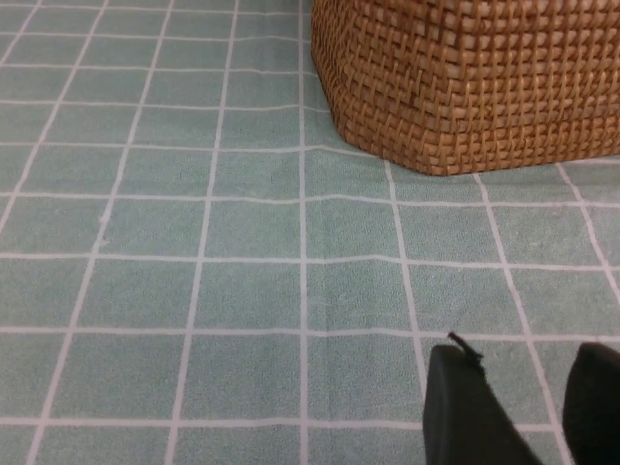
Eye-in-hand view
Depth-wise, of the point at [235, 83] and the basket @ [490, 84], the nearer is the basket @ [490, 84].
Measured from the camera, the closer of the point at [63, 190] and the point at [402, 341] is the point at [402, 341].
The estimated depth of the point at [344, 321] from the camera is 249 mm.
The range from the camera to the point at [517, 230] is 294 mm.
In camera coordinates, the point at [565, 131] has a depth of 316 mm.
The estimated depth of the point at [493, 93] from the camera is 287 mm.
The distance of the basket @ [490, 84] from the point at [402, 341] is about 132 mm.
